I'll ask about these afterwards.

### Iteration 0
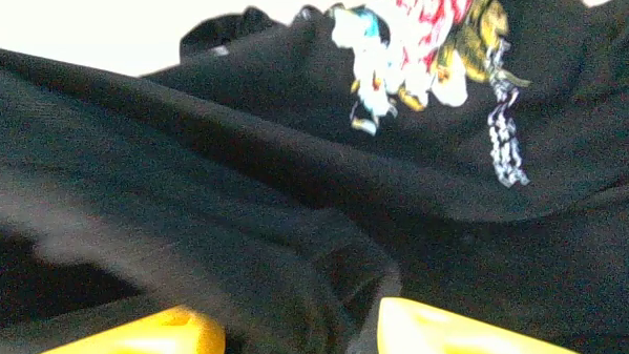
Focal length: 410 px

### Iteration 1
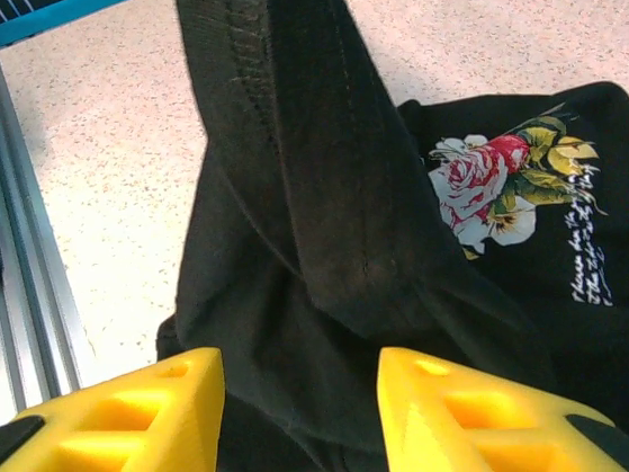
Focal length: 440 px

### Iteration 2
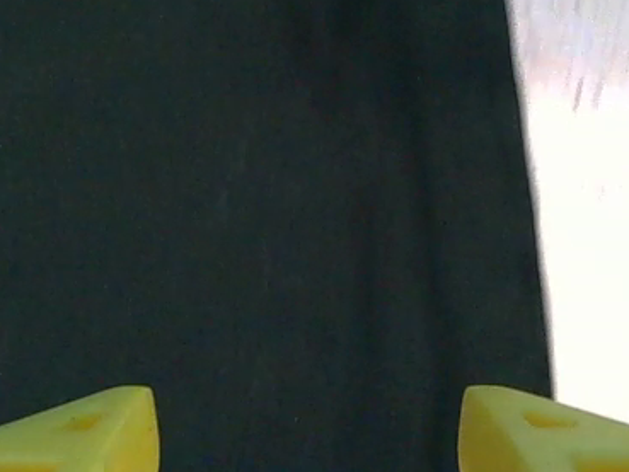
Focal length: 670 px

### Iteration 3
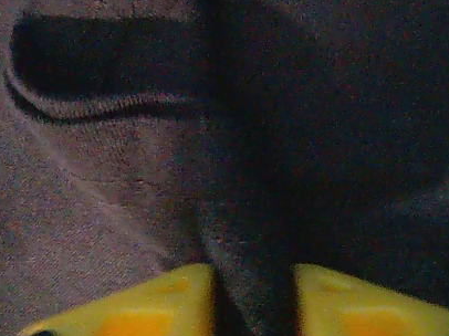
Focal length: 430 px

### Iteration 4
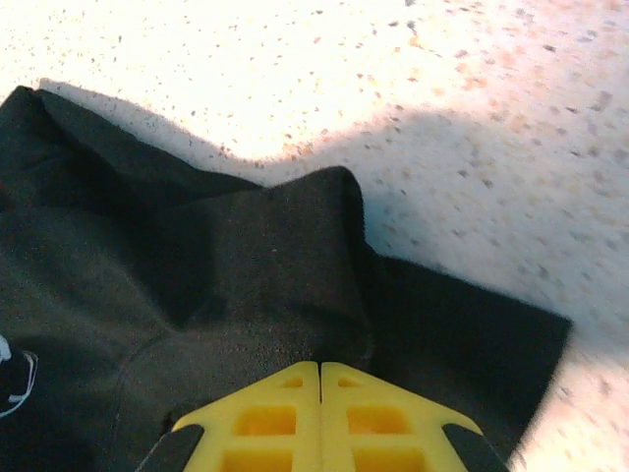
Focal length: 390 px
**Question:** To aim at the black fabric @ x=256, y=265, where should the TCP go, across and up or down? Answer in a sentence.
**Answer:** Relative to where the gripper currently aims, the black fabric @ x=256, y=265 lies 2.3 centimeters to the left and 0.3 centimeters up.

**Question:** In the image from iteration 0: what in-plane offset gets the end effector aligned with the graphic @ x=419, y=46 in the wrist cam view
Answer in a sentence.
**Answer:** To point right at the graphic @ x=419, y=46, I need to shift 8.0 centimeters to the right and 2.3 centimeters up.

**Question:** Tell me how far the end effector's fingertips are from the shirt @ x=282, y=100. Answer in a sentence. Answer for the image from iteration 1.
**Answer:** Measured from the fingertips, the shirt @ x=282, y=100 is 5.5 centimeters away.

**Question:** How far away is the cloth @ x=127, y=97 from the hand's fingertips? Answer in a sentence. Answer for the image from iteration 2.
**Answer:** From the end effector fingertips to the cloth @ x=127, y=97 it is 18.7 centimeters.

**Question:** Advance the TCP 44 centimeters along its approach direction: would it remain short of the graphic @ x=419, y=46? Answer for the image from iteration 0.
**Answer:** No.

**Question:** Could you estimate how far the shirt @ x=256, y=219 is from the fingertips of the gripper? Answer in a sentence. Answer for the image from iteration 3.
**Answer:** The shirt @ x=256, y=219 lies roughly 1.6 centimeters from the fingertips.

